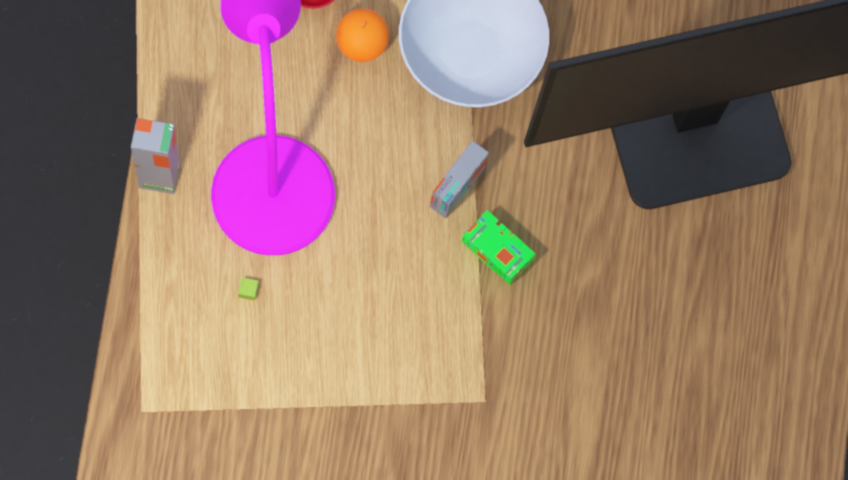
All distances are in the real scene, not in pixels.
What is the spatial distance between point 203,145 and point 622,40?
0.573 metres

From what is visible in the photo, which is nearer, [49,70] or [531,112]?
[531,112]

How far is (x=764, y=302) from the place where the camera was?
3.241 meters

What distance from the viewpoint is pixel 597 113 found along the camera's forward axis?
3.052m

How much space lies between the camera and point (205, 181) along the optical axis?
3.238 m

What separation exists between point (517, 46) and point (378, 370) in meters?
0.471

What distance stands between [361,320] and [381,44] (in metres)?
0.361

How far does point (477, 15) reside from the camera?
10.860 feet

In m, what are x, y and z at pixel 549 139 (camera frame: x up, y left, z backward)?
(0.125, -0.156, -3.112)

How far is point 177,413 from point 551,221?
544 millimetres

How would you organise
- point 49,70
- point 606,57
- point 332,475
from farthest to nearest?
point 49,70 > point 332,475 > point 606,57

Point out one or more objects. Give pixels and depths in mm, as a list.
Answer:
- block [248, 289]: 3183 mm
- box [498, 247]: 3202 mm

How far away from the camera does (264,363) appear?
10.440 feet

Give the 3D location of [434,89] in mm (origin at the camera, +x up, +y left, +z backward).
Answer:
(196, -14, -3252)

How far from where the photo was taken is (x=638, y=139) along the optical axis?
327.7 centimetres

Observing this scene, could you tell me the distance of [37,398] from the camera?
381.2cm

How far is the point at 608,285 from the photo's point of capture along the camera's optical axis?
3235 mm
